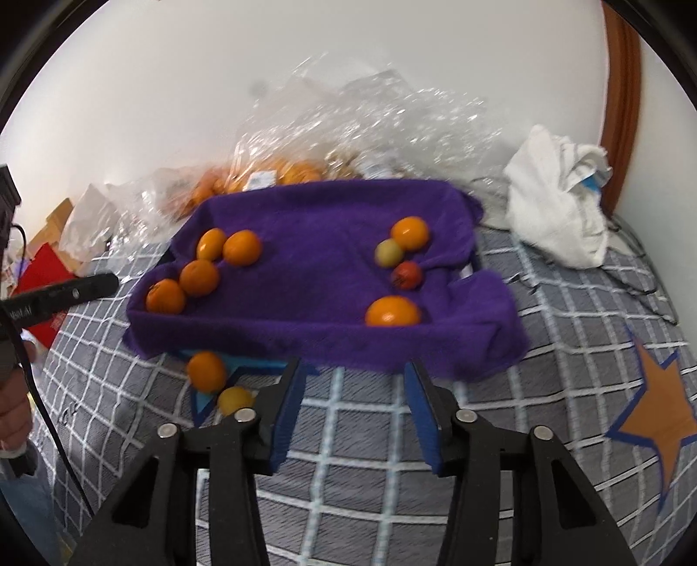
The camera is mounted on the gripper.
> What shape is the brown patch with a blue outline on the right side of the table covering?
A five-pointed star
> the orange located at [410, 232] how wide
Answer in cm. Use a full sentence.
Edge to edge, the orange located at [410, 232] spans 3.4 centimeters.
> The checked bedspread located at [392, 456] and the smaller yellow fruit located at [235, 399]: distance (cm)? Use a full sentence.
Taking depth into account, the checked bedspread located at [392, 456] and the smaller yellow fruit located at [235, 399] are 10.7 centimeters apart.
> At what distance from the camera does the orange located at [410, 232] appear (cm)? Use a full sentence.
The camera is separated from the orange located at [410, 232] by 23.6 centimeters.
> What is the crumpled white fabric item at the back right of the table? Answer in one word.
cloth
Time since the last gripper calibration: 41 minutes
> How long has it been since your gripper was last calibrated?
41 minutes
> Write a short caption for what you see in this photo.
A robot gripper reaches toward a purple cloth-lined container of small fruit on a checked table covering.
